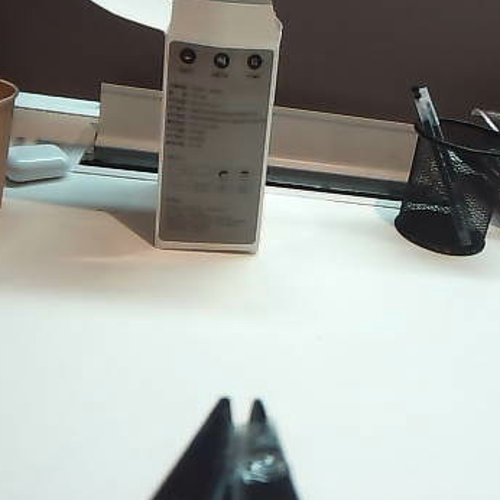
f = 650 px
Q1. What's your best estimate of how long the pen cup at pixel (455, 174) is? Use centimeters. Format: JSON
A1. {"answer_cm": 12.4}

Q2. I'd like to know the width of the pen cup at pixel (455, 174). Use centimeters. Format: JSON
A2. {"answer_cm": 7.6}

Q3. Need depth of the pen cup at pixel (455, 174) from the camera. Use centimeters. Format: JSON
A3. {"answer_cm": 55.3}

